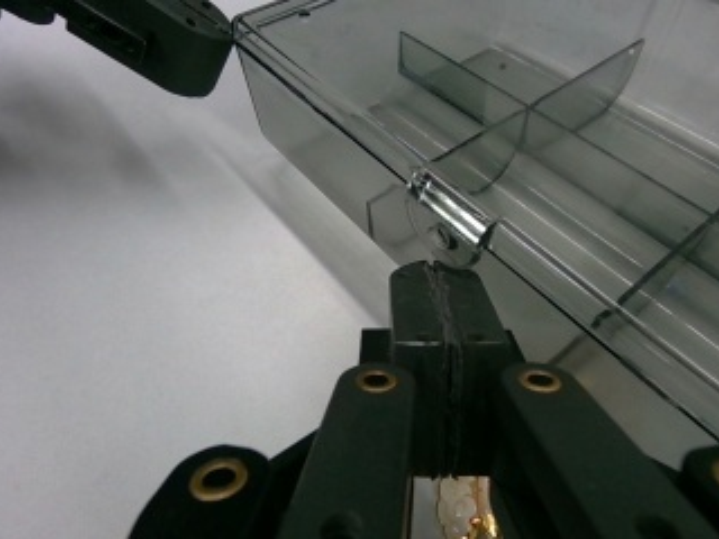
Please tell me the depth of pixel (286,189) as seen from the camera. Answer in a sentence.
The depth of pixel (286,189) is 168 millimeters.
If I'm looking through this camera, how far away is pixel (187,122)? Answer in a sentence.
Relative to the camera, pixel (187,122) sits at a depth of 196 millimeters.
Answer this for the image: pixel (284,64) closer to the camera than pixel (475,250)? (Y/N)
N.
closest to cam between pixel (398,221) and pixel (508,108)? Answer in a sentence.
Weighing pixel (398,221) against pixel (508,108) for camera distance, the nearer is pixel (398,221).
